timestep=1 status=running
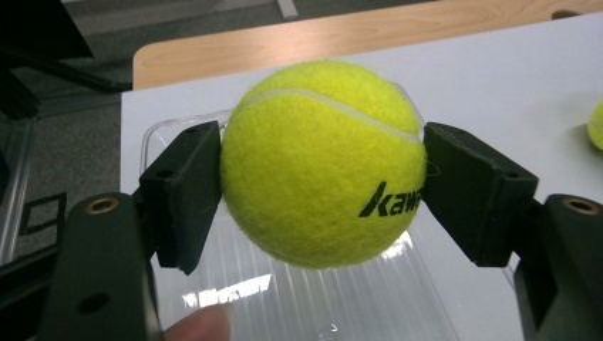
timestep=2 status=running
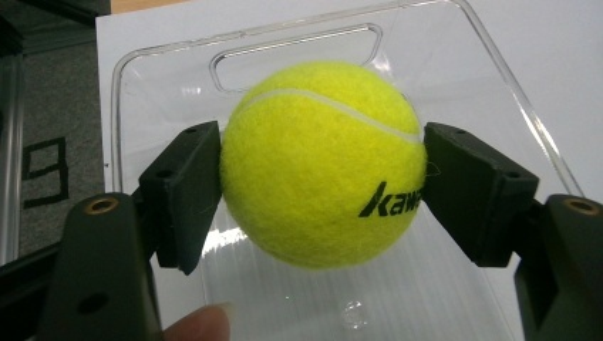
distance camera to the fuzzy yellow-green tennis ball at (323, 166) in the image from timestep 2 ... 7 centimetres
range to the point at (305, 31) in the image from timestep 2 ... 14 centimetres
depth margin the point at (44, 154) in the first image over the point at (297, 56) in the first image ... 69 centimetres
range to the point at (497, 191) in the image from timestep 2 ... 7 centimetres
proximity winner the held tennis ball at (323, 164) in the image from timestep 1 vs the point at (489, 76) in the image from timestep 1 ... the held tennis ball at (323, 164) in the image from timestep 1
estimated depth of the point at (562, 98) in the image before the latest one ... 30 centimetres
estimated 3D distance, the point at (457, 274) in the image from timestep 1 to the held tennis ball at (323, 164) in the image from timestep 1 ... 19 centimetres
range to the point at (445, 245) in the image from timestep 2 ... 18 centimetres
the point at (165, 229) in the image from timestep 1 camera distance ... 7 centimetres
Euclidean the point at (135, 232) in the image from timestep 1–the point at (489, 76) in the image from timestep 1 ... 36 centimetres
